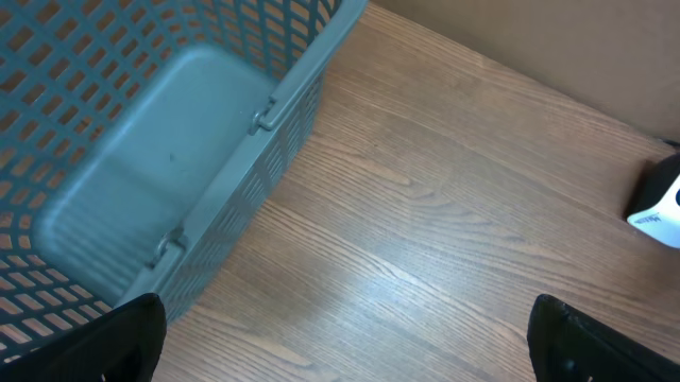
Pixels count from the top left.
depth reading for point (x=219, y=83) (centimetres)	51.6
sensor-to-point (x=164, y=81) distance (centimetres)	50.9
estimated depth of point (x=582, y=236) (centimetres)	50.7
